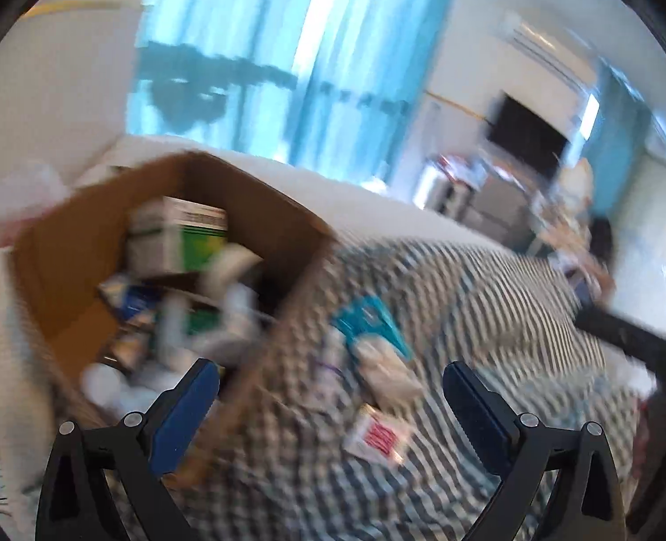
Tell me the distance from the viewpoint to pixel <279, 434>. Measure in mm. Around 234 millimeters.
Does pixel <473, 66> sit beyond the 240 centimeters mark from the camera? No.
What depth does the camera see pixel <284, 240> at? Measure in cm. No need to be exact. Around 30 centimeters.
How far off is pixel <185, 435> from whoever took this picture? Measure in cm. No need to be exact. Pixel <185, 435> sits about 7 centimeters away.
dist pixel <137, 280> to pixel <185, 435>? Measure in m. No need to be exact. Approximately 0.27 meters.
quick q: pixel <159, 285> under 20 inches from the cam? Yes.
